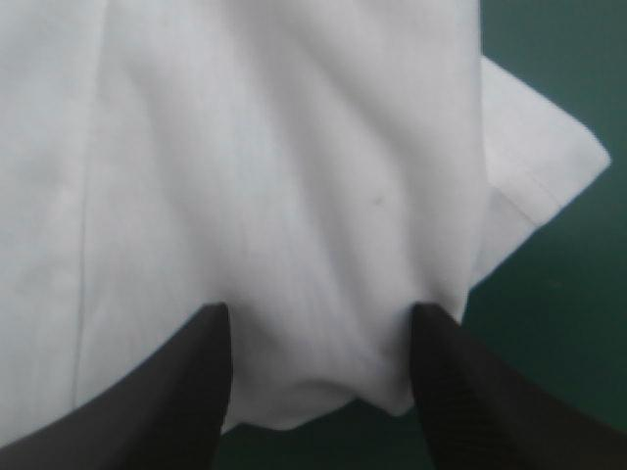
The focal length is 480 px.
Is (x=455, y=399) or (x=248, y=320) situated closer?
(x=455, y=399)

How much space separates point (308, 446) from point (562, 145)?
0.338 ft

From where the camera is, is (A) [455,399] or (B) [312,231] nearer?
(A) [455,399]

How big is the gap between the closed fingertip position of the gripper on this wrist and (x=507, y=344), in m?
0.049

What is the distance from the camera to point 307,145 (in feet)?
0.373

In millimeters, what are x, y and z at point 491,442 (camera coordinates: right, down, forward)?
(27, 34, 73)

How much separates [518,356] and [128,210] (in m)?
0.105

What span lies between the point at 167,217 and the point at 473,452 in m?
0.082

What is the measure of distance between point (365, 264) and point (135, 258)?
0.057m

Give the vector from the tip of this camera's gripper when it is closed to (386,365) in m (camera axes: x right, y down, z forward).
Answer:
(0.018, 0.007, 0.001)

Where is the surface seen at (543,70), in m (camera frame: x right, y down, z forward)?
(0.052, -0.032, 0.109)

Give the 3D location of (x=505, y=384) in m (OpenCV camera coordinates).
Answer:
(0.032, 0.029, 0.082)

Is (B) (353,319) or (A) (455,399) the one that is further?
(B) (353,319)

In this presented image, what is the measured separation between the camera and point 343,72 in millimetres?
111

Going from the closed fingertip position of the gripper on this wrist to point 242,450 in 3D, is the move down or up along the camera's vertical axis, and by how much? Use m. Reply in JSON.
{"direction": "down", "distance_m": 0.036}

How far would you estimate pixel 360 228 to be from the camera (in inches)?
4.55

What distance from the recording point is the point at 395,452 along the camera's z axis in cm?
13.5

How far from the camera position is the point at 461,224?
11.5 cm

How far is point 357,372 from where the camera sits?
0.404 feet

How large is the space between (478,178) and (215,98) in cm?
6.4

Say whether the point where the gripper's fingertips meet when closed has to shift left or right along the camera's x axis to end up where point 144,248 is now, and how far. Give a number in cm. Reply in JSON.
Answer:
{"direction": "left", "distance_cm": 4.3}

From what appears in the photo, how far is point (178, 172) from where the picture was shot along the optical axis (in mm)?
115

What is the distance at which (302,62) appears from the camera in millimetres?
110

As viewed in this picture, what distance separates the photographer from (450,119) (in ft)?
0.363
